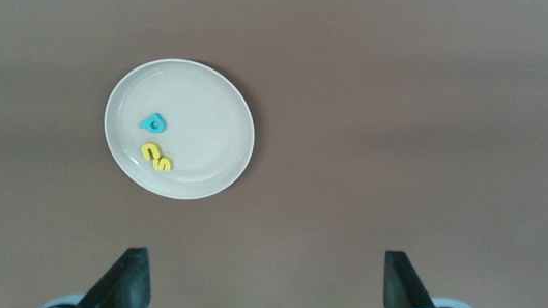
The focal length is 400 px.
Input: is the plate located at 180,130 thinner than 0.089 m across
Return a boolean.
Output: False
